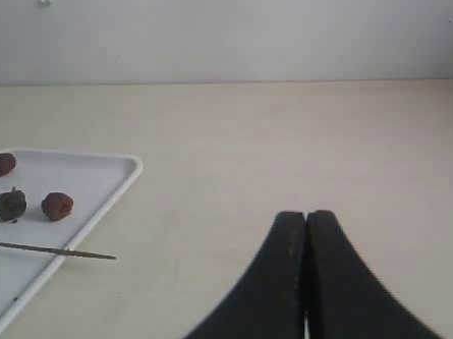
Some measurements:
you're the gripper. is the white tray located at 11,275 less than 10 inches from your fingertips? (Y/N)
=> N.
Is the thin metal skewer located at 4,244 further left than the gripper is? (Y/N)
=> Y.
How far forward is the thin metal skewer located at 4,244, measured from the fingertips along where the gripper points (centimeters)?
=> Approximately 26.6 centimeters.
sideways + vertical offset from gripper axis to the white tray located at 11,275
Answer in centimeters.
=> 22.7 centimeters to the left, 18.9 centimeters down.
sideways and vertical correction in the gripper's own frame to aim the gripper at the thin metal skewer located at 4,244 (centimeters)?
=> 25.1 centimeters to the left, 18.6 centimeters down.
